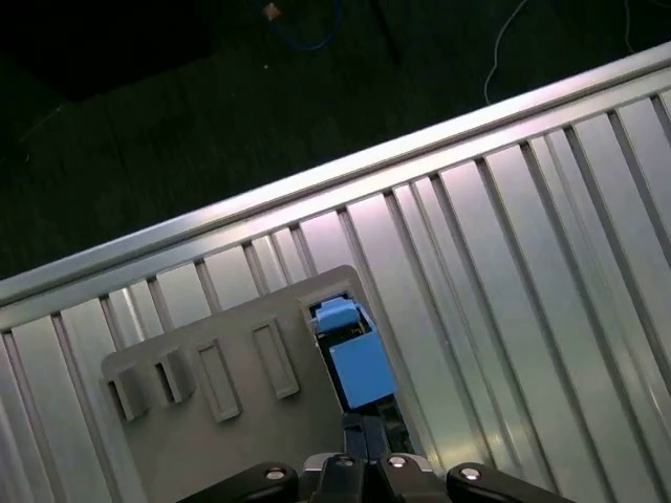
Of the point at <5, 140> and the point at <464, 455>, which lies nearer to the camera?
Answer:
the point at <464, 455>
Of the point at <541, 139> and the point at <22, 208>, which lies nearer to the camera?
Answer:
the point at <541, 139>
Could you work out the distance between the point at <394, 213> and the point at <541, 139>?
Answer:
about 135 mm
